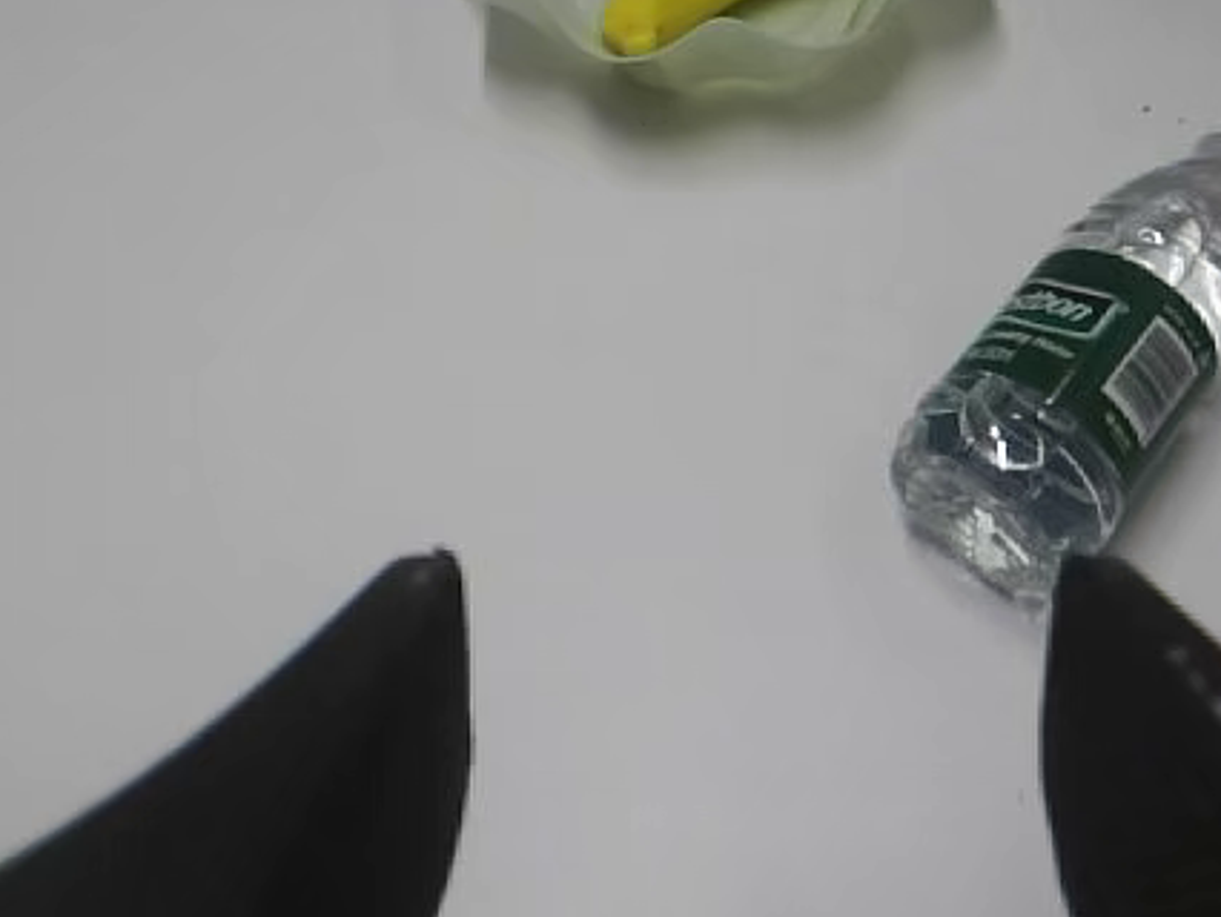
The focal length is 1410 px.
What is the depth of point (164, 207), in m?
0.513
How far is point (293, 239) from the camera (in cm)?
49.6
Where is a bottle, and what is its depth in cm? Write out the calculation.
Location: (1021, 459)
Edge pixels: (1031, 276), (1199, 396)
Span in the image = √((1199 - 1031)² + (396 - 276)²) = 206 px
True span ≈ 5.0 cm
Distance from the camera = focal length · true span / span in the image = 1410 · 5.0 / 206 = 34.2 cm
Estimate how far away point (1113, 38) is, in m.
0.536
